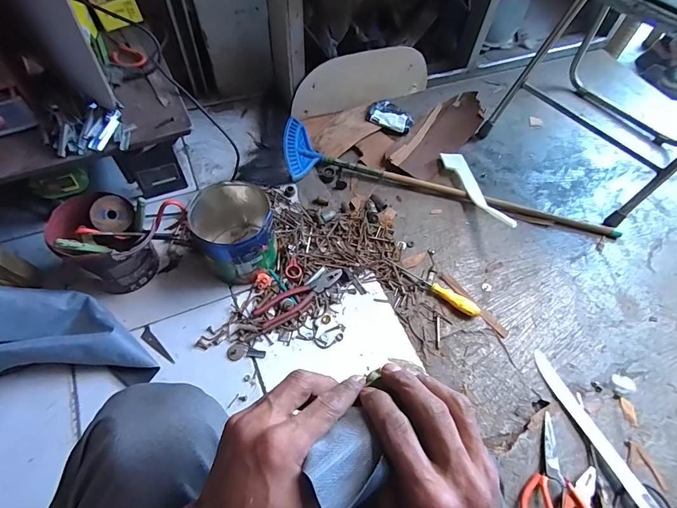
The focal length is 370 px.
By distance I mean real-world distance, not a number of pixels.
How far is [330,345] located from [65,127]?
1.928 feet

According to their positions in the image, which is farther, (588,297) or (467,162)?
(467,162)

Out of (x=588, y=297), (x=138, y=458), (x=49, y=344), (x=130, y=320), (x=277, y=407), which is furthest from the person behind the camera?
(x=588, y=297)

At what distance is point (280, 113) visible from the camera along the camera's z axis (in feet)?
3.306

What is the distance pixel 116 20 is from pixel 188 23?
0.522 ft

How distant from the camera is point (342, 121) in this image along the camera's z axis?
1038 millimetres

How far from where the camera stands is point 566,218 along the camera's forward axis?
909mm

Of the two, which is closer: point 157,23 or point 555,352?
point 555,352

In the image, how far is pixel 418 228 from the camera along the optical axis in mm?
894

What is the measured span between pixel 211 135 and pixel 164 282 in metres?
0.407

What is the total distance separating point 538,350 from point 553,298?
0.132 m

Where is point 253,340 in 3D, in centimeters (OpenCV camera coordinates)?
(-16.2, 16.4, 71.0)

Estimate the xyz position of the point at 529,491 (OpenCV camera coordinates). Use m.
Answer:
(0.315, 0.391, 0.616)

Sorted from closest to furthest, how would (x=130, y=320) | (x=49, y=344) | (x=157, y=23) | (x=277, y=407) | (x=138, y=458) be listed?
1. (x=277, y=407)
2. (x=138, y=458)
3. (x=49, y=344)
4. (x=130, y=320)
5. (x=157, y=23)

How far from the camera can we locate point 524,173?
3.264 ft

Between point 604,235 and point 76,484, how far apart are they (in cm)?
106.7

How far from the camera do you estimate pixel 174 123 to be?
0.667m

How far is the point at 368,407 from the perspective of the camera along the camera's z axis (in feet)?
0.875

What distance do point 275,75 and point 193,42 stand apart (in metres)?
0.217

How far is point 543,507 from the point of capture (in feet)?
1.997

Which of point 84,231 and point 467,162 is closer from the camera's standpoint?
point 84,231

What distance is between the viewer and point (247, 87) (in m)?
1.082

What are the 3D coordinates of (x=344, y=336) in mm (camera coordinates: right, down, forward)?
(12, 162, 730)
